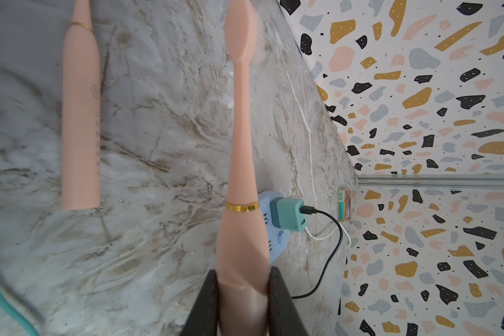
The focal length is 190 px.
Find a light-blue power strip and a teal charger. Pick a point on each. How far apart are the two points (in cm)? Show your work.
Light-blue power strip: at (279, 236), depth ≈ 31.6 cm
Teal charger: at (289, 219), depth ≈ 27.9 cm
Offset in the image plane ≈ 3.5 cm
Depth offset = 31.6 − 27.9 = 3.7 cm
Total distance = √(offset in the image plane² + depth offset²) = √(3.5² + 3.7²) = 5.1 cm
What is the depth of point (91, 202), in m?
0.154
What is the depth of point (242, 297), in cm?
7.2
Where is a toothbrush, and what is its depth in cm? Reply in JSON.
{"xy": [80, 52], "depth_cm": 15.1}
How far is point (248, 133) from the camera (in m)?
0.077
